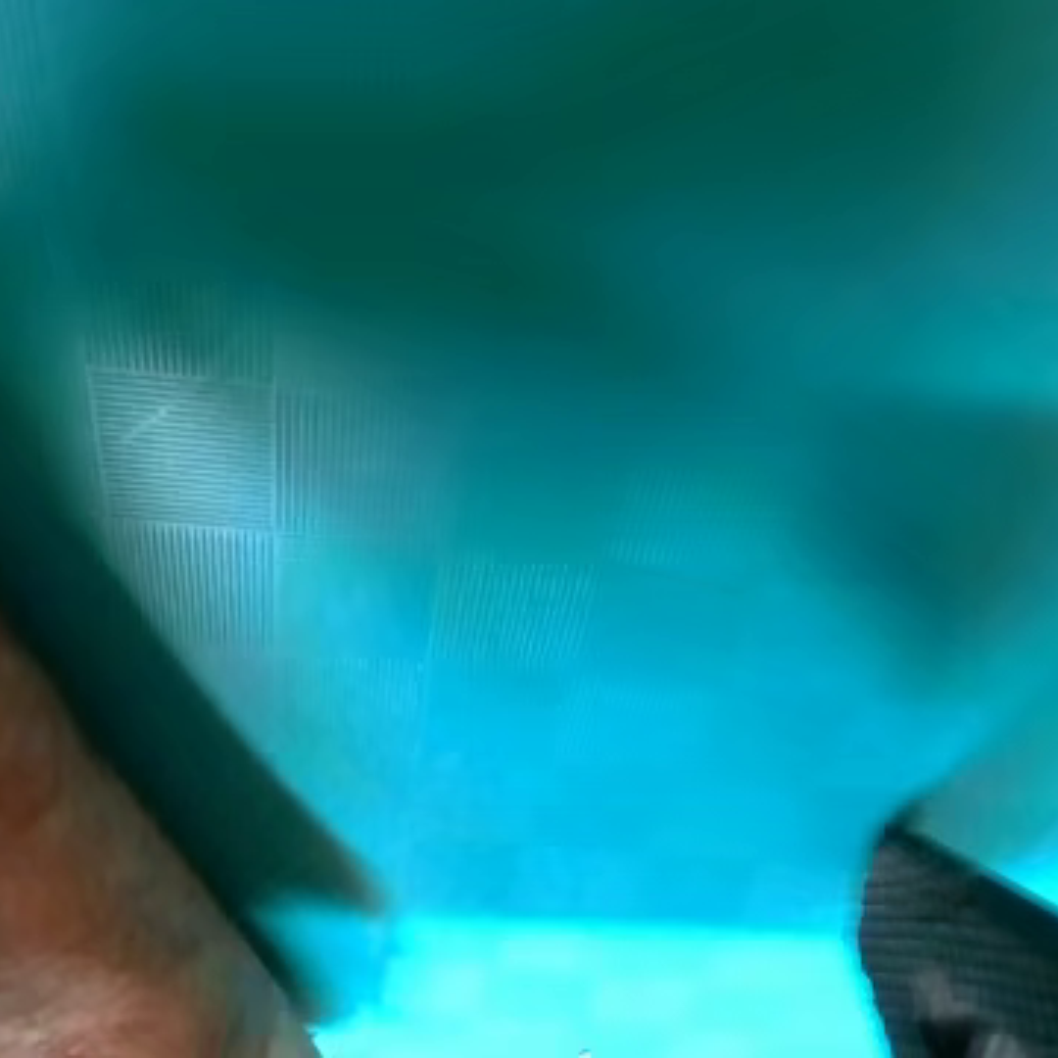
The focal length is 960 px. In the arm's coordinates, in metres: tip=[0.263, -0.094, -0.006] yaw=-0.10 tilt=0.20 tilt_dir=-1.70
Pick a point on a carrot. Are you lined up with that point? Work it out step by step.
Carrot: pixel (24, 897)
Where the gripper would land: (407, 852)
Gap right in the picture ≈ -0.030 m
Gap up in the picture ≈ 0.016 m (as if seen from straight overhead; perspective puts the point's pixel below the landing spot)
Picture right, in the arm's axes = (cos(yaw), sin(yaw)) = (cos(-0.10), sin(-0.10)) = (0.995, -0.100)
Picture up, in the arm's axes = (-sin(yaw), cos(yaw)) = (0.100, 0.995)
Move = gap right × picture right + gap up × picture up = -0.030 × (0.995, -0.100) + 0.016 × (0.100, 0.995) = (-0.028, 0.019) m
Target = tip + move = (0.263, -0.094) + (-0.028, 0.019) = (0.235, -0.075) m
Length of the move = √((-0.028)² + 0.019²) = 0.034 m
Lined up (within 0.02 m)? 0.034 ≥ 0.02, so no
